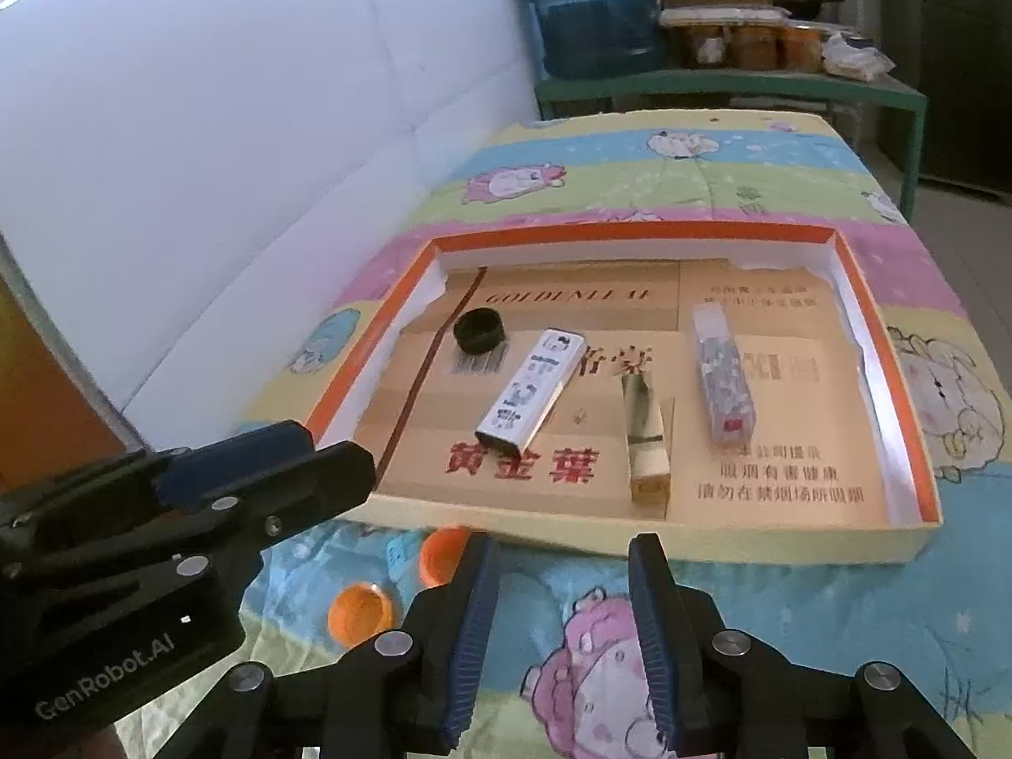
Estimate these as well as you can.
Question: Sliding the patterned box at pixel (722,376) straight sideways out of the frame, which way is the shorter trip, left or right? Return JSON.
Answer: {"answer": "right"}

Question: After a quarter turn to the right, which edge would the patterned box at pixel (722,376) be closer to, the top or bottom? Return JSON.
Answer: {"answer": "bottom"}

